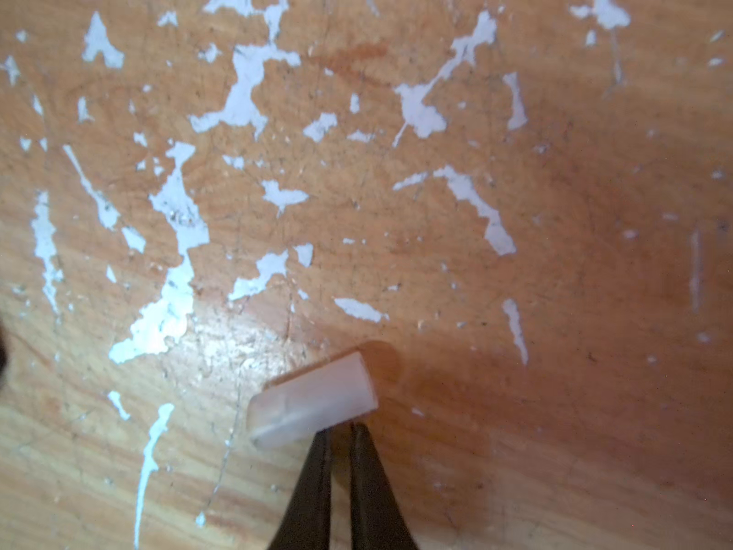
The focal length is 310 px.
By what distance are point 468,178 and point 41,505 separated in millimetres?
177

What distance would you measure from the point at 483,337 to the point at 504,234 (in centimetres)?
2.9

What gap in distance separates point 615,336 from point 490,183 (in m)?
0.055

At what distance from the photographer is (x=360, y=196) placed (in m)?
0.093

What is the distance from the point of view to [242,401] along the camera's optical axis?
0.322 feet

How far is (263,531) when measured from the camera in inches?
4.00

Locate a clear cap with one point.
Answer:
(314,402)

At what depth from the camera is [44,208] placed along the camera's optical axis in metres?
0.093

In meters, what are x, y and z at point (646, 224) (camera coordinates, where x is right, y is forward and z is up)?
(0.079, 0.094, 0.014)

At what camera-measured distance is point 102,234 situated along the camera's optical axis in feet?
0.307

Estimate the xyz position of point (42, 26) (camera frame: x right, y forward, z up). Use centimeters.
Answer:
(-10.4, 8.8, 7.5)

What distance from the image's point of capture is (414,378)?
98 mm

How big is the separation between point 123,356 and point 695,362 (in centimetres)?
17.5

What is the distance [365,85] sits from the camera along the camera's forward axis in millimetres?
90

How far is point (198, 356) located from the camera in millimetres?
97
